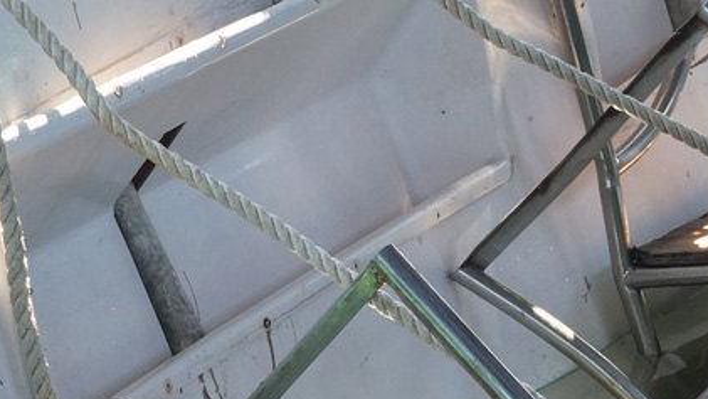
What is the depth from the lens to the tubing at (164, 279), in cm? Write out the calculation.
Opposite edges: (124, 188), (190, 346)
Physical span across the view ≈ 22.0 cm
Apparent span = √((190 − 124)² + (346 − 188)²) = 171 px
Focal length ≈ 3260 px
Depth = focal length × physical span ÷ apparent span = 3260 × 22.0 ÷ 171 = 419.4 cm
